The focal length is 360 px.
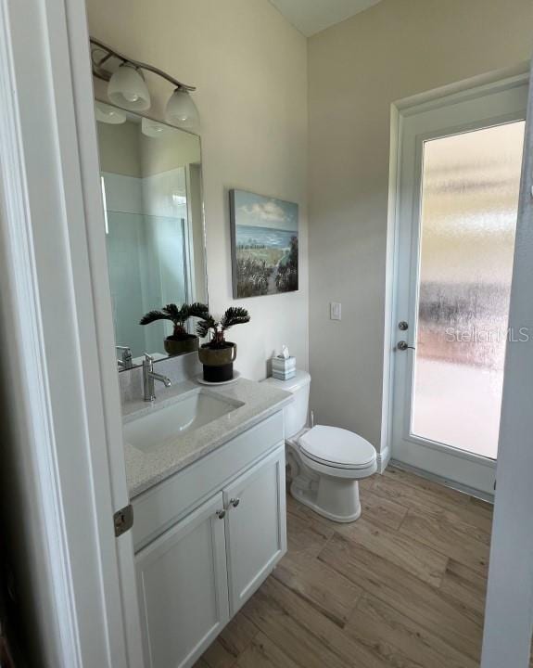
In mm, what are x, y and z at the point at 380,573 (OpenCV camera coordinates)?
(539, 1132, 1709)

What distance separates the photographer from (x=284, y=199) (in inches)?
89.1

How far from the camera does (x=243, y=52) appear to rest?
1.88 m

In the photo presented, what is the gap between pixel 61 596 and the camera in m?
0.68

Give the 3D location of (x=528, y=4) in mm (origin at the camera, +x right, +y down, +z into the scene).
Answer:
(1186, -1490, 1635)

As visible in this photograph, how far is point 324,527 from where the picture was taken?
200 centimetres

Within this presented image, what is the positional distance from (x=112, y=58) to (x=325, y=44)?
1494 millimetres

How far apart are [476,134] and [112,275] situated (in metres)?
2.01

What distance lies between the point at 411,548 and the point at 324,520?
1.50 ft

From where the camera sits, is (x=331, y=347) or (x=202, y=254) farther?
(x=331, y=347)

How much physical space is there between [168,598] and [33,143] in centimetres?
124

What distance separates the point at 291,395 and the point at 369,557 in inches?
38.5

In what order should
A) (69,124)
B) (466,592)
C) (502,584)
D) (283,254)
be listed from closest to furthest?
(69,124), (502,584), (466,592), (283,254)

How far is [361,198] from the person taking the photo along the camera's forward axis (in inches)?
88.0

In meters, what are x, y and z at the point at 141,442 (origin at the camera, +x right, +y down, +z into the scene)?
(-0.49, 0.42, 1.41)

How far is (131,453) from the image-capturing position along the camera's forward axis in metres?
1.12

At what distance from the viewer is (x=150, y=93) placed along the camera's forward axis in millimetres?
1504

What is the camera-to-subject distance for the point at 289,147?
89.3 inches

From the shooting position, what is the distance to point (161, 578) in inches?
42.7

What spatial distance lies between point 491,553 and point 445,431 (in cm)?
173

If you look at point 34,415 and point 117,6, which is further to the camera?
point 117,6

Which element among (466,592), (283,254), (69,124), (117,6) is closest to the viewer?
(69,124)

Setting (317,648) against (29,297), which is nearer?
(29,297)
